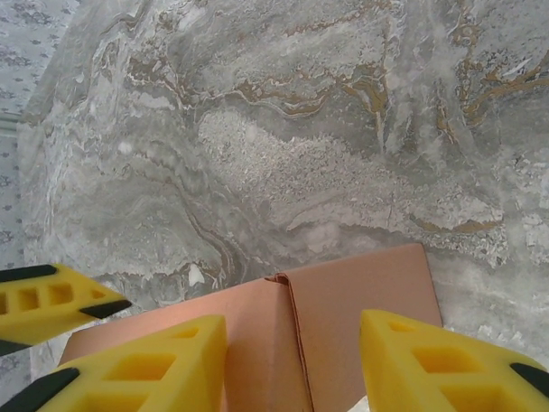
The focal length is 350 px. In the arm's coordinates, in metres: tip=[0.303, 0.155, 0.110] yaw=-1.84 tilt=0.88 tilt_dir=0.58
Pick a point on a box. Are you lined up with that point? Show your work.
Box: at (293, 360)
Where the gripper would land if lowered straight down: (294, 329)
Error right in the picture ≈ 0.002 m
Error up in the picture ≈ -0.008 m
Picture right, in the arm's axes = (cos(yaw), sin(yaw)) = (cos(-1.84), sin(-1.84)) = (-0.266, -0.964)
Picture up, in the arm's axes = (-sin(yaw), cos(yaw)) = (0.964, -0.266)
Move = error right · picture right + error up · picture up = 0.002 · (-0.266, -0.964) + (-0.008) · (0.964, -0.266) = (-0.008, 0.000) m
Goal = tip + move = (0.303, 0.155) + (-0.008, 0.000) = (0.295, 0.155) m
Length of the move = √((-0.008)² + 0.000²) = 0.008 m
Lined up (within 0.02 m)? 0.008 < 0.02, so yes
